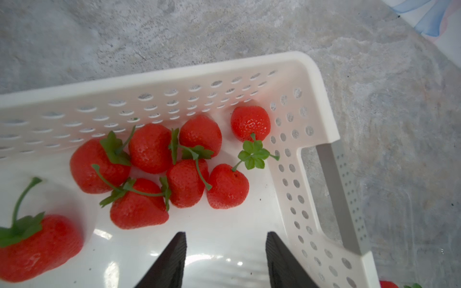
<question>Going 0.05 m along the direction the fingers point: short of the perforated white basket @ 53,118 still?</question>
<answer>Nope</answer>
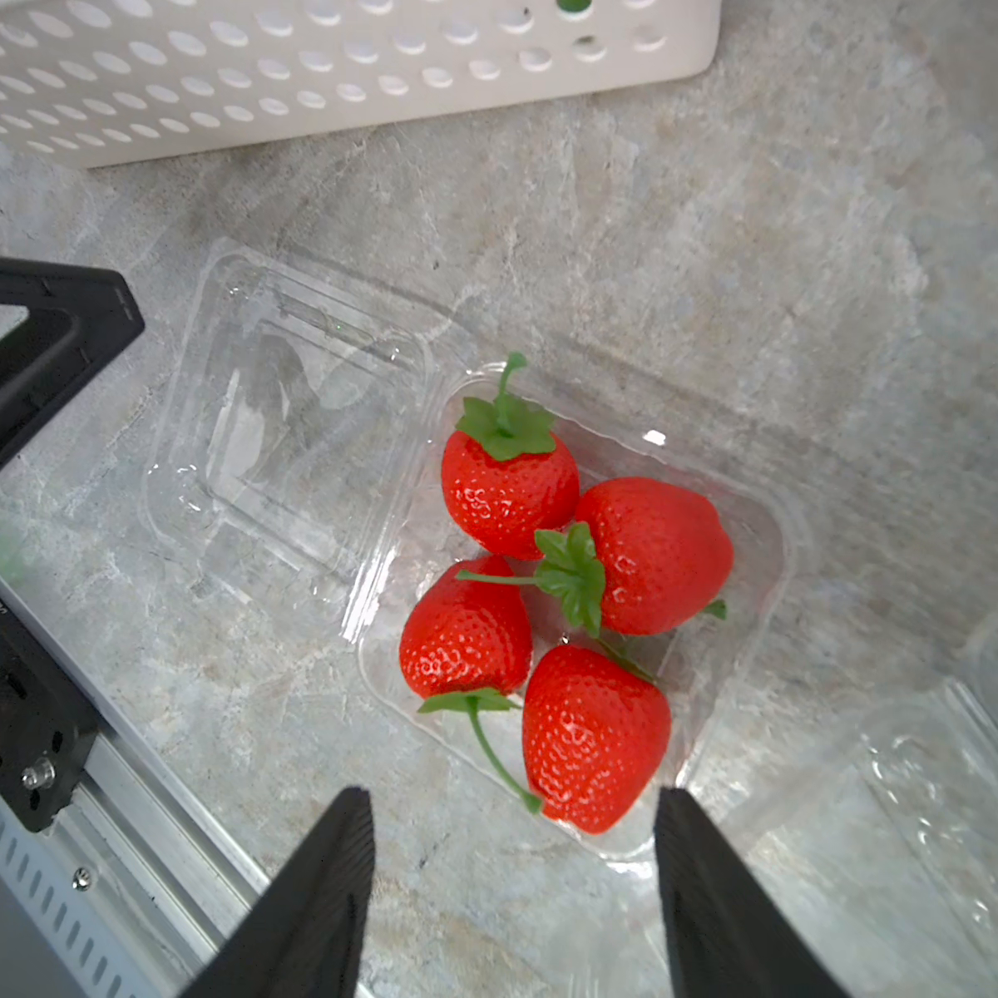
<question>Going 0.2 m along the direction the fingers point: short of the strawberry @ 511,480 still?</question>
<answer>Nope</answer>
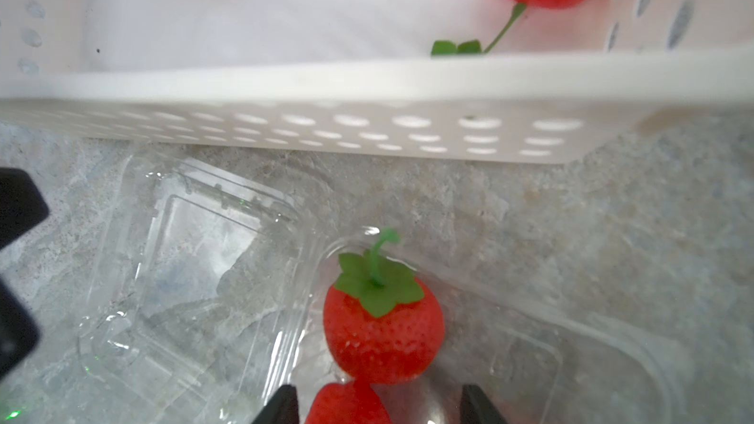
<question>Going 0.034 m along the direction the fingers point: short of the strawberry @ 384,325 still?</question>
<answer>Nope</answer>
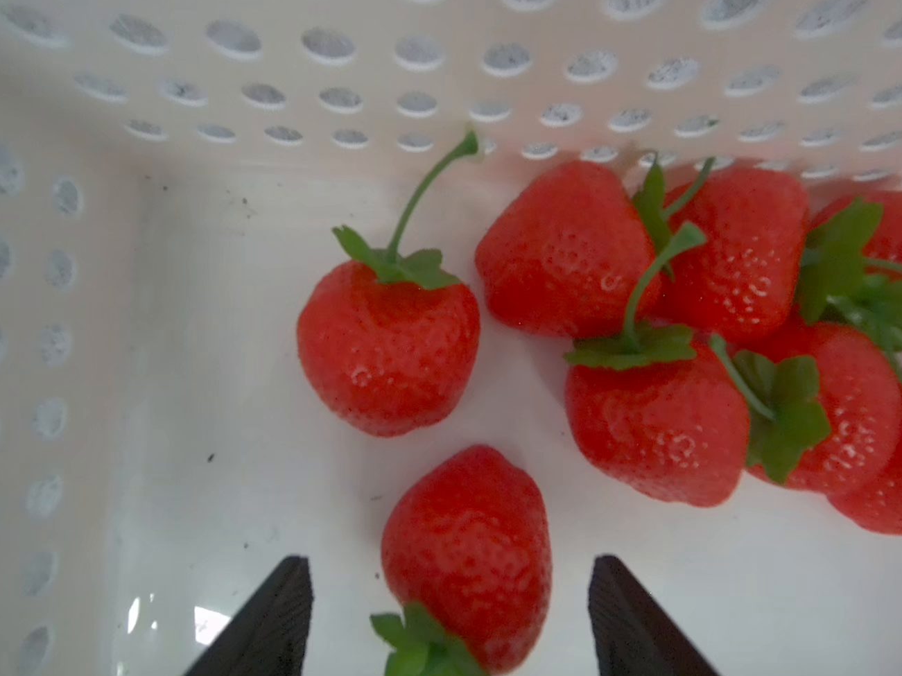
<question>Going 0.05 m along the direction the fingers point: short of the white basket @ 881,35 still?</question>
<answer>Nope</answer>
